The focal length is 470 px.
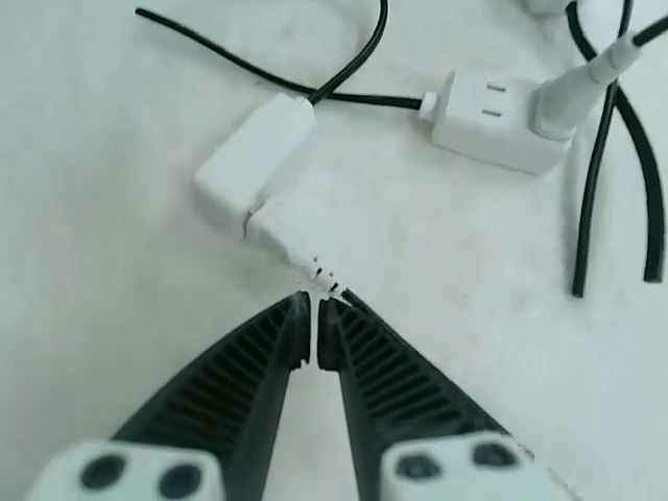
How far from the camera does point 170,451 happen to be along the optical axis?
7.7 centimetres

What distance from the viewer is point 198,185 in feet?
0.59

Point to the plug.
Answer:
(256, 163)

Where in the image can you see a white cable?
[585, 75]

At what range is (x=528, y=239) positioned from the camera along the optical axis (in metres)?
0.18

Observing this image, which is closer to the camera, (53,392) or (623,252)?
(53,392)

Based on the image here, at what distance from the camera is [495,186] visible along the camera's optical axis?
0.619ft

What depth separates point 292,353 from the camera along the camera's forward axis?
12.7 cm

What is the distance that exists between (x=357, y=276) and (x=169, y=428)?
9.8cm

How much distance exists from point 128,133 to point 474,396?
0.17m

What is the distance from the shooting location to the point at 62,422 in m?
0.15

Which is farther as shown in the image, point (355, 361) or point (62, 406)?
point (62, 406)

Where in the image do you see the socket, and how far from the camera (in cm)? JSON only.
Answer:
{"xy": [491, 117], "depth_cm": 17.7}

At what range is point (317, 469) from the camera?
15.0cm

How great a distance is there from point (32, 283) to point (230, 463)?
0.420ft

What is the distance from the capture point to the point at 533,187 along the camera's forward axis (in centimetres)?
19.0

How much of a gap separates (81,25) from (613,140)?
0.24 m

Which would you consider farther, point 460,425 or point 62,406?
point 62,406

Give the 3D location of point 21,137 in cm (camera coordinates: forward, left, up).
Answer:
(18.6, 12.8, 4.5)

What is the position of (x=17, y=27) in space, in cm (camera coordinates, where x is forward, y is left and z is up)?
(20.7, 14.5, 9.9)
